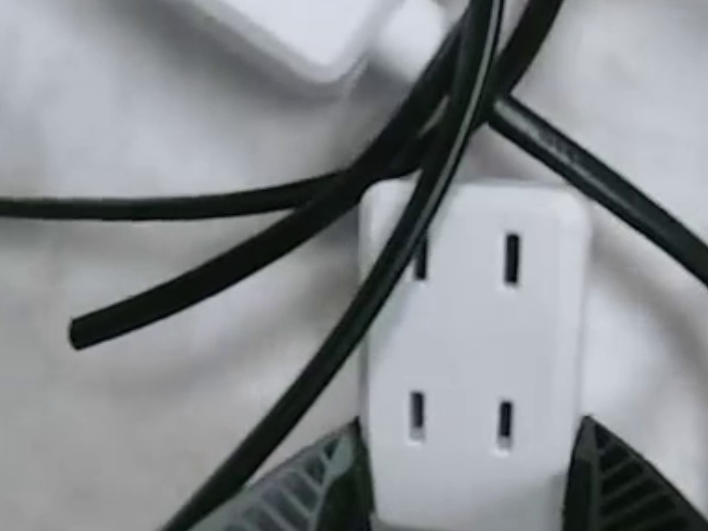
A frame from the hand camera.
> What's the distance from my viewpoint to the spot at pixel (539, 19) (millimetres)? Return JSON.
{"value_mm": 116}
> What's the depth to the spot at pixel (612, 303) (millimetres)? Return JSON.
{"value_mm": 124}
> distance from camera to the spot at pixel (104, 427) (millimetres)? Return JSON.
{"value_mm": 147}
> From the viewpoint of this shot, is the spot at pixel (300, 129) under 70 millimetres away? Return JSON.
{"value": false}
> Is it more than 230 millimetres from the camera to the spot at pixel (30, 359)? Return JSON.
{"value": false}
